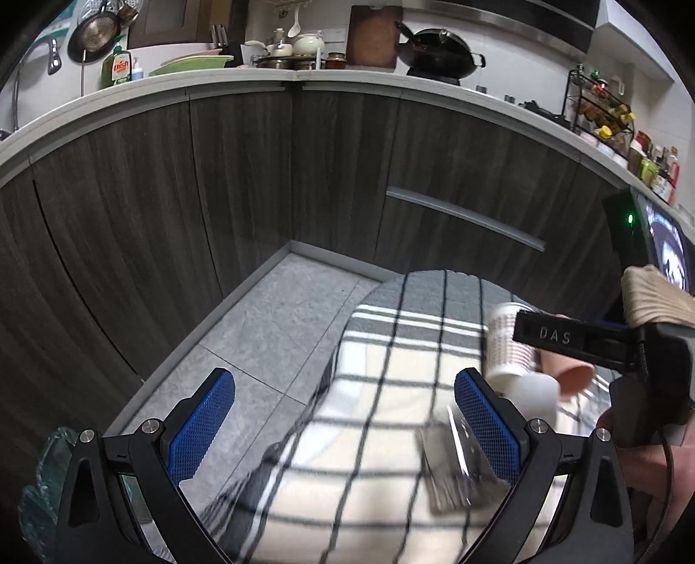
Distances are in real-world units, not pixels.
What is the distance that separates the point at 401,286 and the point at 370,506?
11.59 inches

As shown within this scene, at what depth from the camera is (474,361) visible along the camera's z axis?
29.8cm

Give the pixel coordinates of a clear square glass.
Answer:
(461, 468)

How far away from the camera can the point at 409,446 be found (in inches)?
8.61

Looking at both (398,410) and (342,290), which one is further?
(342,290)

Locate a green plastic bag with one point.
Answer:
[53, 473]

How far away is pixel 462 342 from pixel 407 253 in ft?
2.289

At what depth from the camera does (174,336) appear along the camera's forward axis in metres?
0.680

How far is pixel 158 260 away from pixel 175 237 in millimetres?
75

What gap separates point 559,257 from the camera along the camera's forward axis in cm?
69.8

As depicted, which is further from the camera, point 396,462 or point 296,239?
point 296,239

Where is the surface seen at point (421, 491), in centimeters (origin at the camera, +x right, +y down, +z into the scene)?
(7.0, 17.8, 18.4)

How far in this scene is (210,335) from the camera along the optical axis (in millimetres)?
861

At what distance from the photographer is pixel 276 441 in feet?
2.079

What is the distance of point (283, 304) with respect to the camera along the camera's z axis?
1.007m

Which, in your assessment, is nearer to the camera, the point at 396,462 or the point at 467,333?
the point at 396,462

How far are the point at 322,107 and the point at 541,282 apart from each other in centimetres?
99.4

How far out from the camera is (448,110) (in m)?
0.604

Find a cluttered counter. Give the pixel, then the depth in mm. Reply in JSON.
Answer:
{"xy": [303, 74], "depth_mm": 664}

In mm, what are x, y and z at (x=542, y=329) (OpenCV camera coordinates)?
(119, 22, 127)
